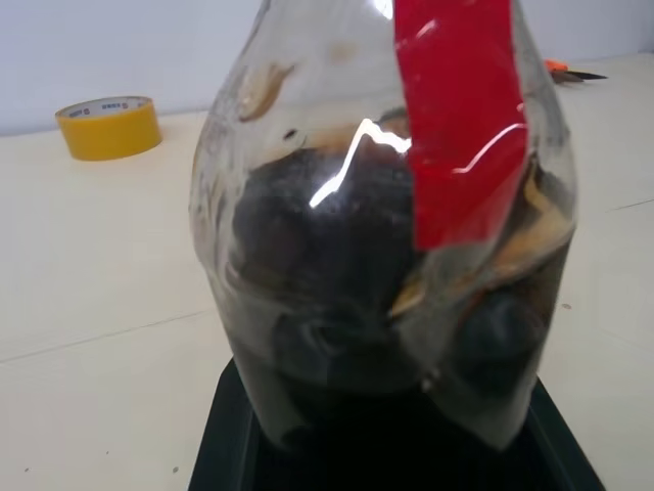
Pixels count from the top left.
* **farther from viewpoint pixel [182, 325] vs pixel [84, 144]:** pixel [84, 144]
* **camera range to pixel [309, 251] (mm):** 122
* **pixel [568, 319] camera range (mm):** 180
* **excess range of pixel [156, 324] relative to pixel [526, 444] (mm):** 133
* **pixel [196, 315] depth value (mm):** 197
